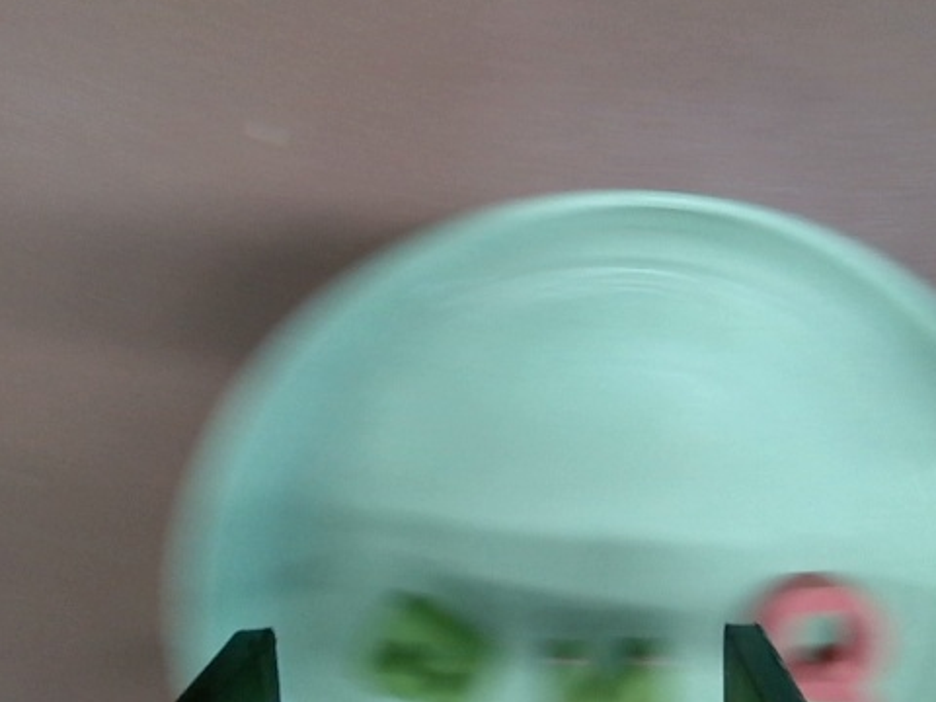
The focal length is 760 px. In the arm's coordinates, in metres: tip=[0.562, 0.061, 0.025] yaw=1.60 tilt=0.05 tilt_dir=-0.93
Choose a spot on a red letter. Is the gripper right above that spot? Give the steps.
Red letter: at (818, 644)
Where the gripper would land: (510, 588)
Offset right in the image ≈ 0.076 m
Offset up in the image ≈ -0.014 m
Image right, in the arm's axes = (cos(yaw), sin(yaw)) = (cos(1.60), sin(1.60)) = (-0.029, 1.000)
Image up, in the arm's axes = (-sin(yaw), cos(yaw)) = (-1.000, -0.029)
Move = offset right · image right + offset up · image up = 0.076 · (-0.029, 1.000) + (-0.014) · (-1.000, -0.029) = (0.012, 0.076) m
Target = tip + move = (0.562, 0.061) + (0.012, 0.076) = (0.574, 0.137) m
Length of the move = √(0.012² + 0.076²) = 0.077 m
Lined up (within 0.02 m)? 0.077 ≥ 0.02, so no
